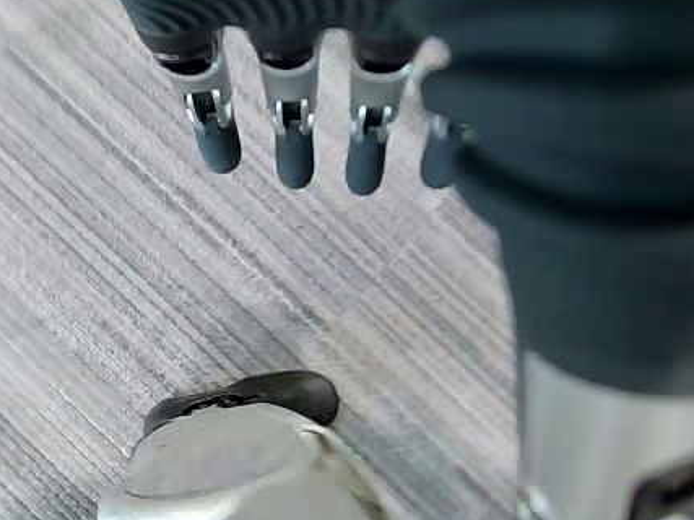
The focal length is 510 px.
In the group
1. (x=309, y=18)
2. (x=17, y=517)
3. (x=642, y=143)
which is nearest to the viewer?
(x=642, y=143)

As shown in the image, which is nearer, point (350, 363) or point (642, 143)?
point (642, 143)

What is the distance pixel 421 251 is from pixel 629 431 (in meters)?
0.457

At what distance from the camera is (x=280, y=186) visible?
0.520 metres

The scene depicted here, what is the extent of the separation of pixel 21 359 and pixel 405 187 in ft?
1.310

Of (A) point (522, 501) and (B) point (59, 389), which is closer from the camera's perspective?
(A) point (522, 501)

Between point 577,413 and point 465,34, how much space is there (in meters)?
0.053

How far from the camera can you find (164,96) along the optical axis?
20.73 inches

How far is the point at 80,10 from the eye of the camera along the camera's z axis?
533 mm

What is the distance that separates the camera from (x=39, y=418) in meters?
0.478

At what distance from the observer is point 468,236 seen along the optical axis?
52.7cm

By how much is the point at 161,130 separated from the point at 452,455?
0.433m

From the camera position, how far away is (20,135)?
0.513 meters

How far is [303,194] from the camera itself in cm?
52.0

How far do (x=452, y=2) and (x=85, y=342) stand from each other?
0.512 m

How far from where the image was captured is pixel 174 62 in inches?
5.13

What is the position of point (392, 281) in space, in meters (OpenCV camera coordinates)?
(0.046, 0.022, 0.513)

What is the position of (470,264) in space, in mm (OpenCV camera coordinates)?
(129, 4, 523)

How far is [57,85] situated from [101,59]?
0.163 ft

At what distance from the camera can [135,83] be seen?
20.72 inches

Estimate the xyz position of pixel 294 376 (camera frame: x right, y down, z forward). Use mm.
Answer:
(-49, 110, 483)

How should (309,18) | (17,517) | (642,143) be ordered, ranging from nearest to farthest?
1. (642,143)
2. (309,18)
3. (17,517)

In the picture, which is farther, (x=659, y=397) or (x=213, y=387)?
(x=213, y=387)
